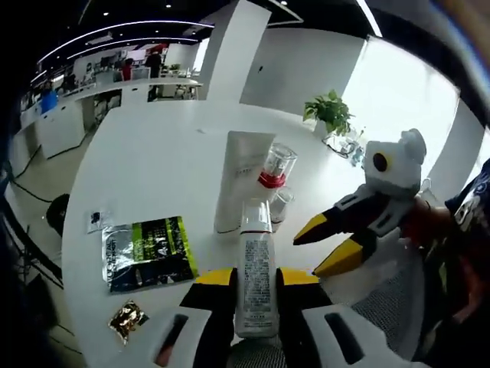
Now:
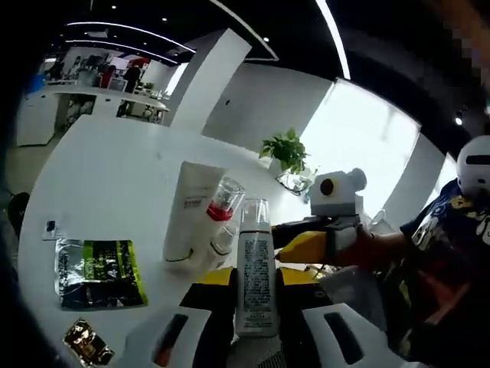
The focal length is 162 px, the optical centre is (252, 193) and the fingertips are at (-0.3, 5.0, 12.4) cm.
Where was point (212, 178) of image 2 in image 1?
[261, 145]
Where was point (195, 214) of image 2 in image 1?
[246, 183]
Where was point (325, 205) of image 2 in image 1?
[380, 179]
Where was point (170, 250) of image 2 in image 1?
[222, 222]
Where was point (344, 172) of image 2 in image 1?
[394, 142]
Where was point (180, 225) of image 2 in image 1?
[231, 195]
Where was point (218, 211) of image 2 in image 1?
[270, 178]
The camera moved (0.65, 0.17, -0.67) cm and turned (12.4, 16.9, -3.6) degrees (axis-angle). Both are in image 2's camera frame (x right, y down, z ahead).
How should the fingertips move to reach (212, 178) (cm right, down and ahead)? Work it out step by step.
Same point in image 1: (261, 145)
Lens distortion: small
Without the rotation = (261, 145) rotated by (-12.4, -16.9, 3.6) degrees = (215, 180)
Parallax in x = 215 − 212 = 3 px, too small to triangulate
Depth by eye ≈ 17.8 cm
Right of the camera = (x − centre x) × depth ÷ focal length = (212 − 252) × 17.8 ÷ 162 = -4.4 cm
Down from the camera = (y − centre y) × depth ÷ focal length = (178 − 193) × 17.8 ÷ 162 = -1.6 cm
Offset = (right, down, depth) − fingertips = (-4.4, -1.6, 17.8) − (-0.3, 5.0, 12.4) = (-4.1, -6.6, 5.4) cm
Between the fingers? no
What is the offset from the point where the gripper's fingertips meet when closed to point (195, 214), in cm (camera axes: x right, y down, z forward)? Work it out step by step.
Same point in image 1: (246, 183)
Lens distortion: small
Without the rotation = (246, 183) rotated by (-12.4, -16.9, 3.6) degrees = (195, 217)
Parallax in y = 217 − 214 = 3 px, too small to triangulate
Depth by eye ≈ 18.5 cm
Right of the camera ≈ -6.8 cm
Down from the camera ≈ 2.5 cm
Offset = (right, down, depth) − fingertips = (-6.8, 2.5, 18.5) − (-0.3, 5.0, 12.4) = (-6.5, -2.5, 6.1) cm
Between the fingers? no
